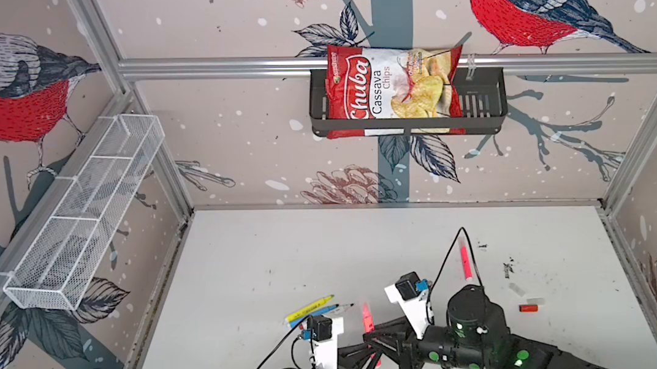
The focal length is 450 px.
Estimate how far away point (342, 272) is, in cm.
109.3
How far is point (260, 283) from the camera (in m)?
1.08
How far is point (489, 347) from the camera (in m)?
0.58
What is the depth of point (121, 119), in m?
0.92
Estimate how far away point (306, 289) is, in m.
1.06
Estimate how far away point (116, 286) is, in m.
0.97
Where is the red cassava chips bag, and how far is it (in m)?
(361, 82), 0.891 m
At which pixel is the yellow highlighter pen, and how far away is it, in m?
(319, 303), 1.024 m
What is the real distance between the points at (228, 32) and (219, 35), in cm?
1.9
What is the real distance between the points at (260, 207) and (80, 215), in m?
0.53
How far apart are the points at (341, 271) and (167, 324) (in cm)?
41.6
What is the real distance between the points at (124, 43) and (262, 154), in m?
0.38
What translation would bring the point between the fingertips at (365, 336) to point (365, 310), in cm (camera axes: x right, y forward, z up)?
0.1, -2.5, 4.6
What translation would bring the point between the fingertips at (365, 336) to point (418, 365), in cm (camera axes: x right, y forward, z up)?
8.2, -5.6, -3.3
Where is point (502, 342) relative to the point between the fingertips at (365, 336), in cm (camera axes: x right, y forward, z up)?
18.7, -12.9, 1.8
